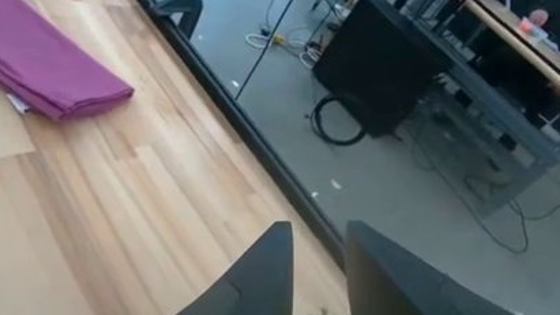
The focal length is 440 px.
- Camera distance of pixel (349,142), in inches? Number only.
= 92.1
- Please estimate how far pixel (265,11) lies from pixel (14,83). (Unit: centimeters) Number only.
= 270.4
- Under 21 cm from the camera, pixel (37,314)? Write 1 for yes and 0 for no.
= 0
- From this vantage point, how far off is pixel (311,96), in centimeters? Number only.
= 255.4
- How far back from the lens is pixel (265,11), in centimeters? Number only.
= 299.5
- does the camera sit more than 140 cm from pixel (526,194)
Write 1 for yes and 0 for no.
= 1
